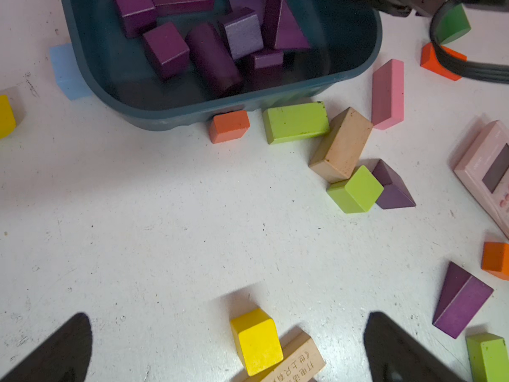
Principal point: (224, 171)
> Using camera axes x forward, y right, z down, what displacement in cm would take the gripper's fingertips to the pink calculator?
(20.5, 28.4, -5.1)
